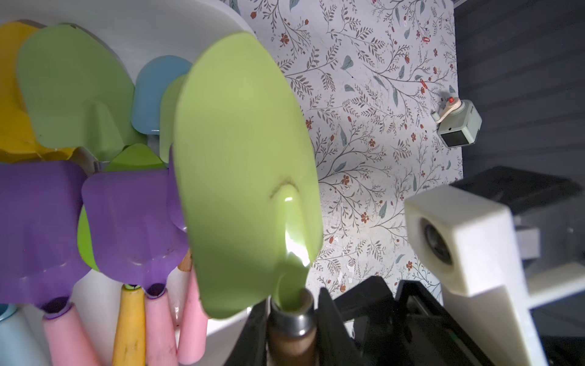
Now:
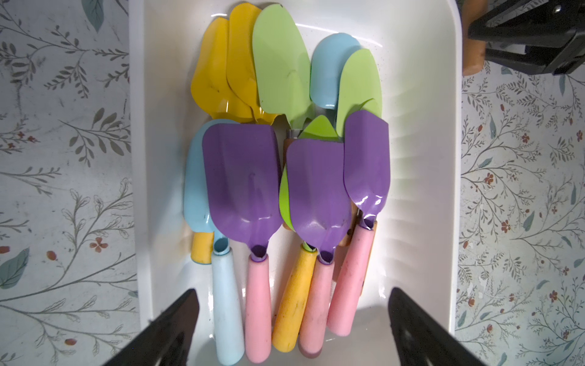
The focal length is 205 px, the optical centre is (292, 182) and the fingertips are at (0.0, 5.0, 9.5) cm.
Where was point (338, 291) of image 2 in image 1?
[183, 320]
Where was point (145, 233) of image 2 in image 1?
out of view
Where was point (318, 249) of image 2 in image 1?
[141, 285]
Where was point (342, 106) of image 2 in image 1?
[166, 132]
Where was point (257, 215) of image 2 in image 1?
[41, 266]
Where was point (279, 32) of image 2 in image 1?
[67, 58]
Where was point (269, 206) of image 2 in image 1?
[59, 253]
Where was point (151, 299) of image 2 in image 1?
out of view
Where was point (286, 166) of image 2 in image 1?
[84, 205]
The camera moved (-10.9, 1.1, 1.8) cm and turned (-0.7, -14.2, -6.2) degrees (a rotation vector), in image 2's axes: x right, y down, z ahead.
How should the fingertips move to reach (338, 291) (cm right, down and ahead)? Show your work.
In image 1: (183, 320)
Lens distortion: small
Corrected for the turn = (183, 320) rotated by (0.7, 14.2, 6.2) degrees = (230, 295)
Shift in x = 230 - 338 = -108 px
Pixels from centre = 230 - 292 = -62 px
Depth = (focal length · move right - pixels from centre · move ahead) / shift = (205 · (-10.9) - (-62) · 1.8) / (-108) = (-2234.5 - (-111.6)) / (-108) = -2122.9 / (-108) = 19.7 cm
Right of the camera ≈ 4.4 cm
Down from the camera ≈ 9.8 cm
From the fingertips = (right, down, depth) - fingertips = (4.4, 9.8, 19.7) - (0.0, 5.0, 9.5) = (4.4, 4.8, 10.2) cm
Between the fingers? no
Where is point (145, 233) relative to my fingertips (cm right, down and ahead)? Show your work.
In image 1: out of view, so can't triangulate
Depth by eye ≈ 12.1 cm
Right of the camera ≈ -8.7 cm
Down from the camera ≈ 2.8 cm
From the fingertips = (right, down, depth) - fingertips = (-8.7, 2.8, 12.1) - (0.0, 5.0, 9.5) = (-8.7, -2.2, 2.6) cm
Between the fingers? no
